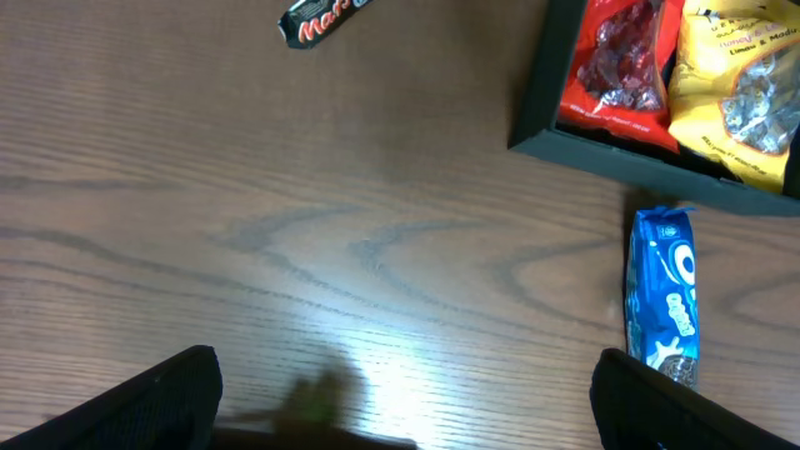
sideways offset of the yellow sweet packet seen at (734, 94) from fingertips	23.1cm to the right
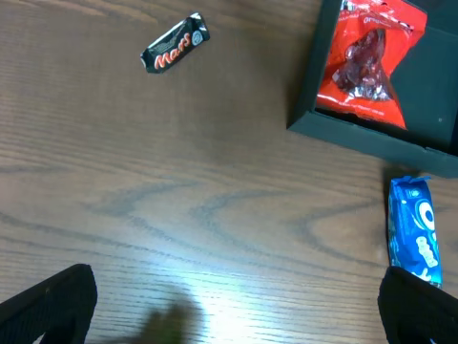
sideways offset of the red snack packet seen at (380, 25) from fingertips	15.5cm to the right
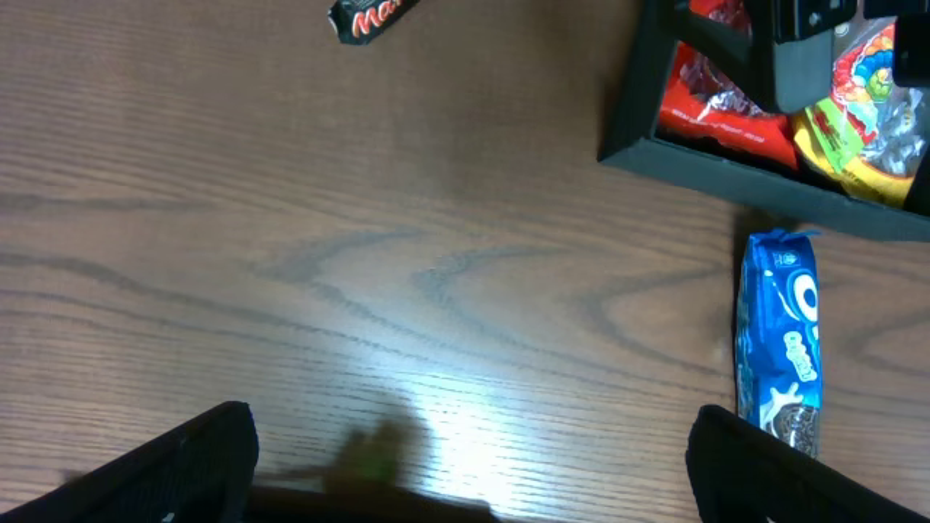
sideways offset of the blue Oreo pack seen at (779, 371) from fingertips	19.8cm to the right
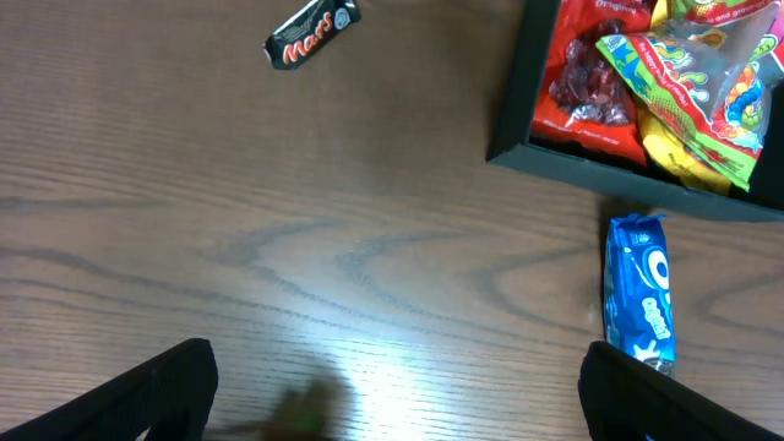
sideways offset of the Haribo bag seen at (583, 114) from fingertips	14.0cm to the right
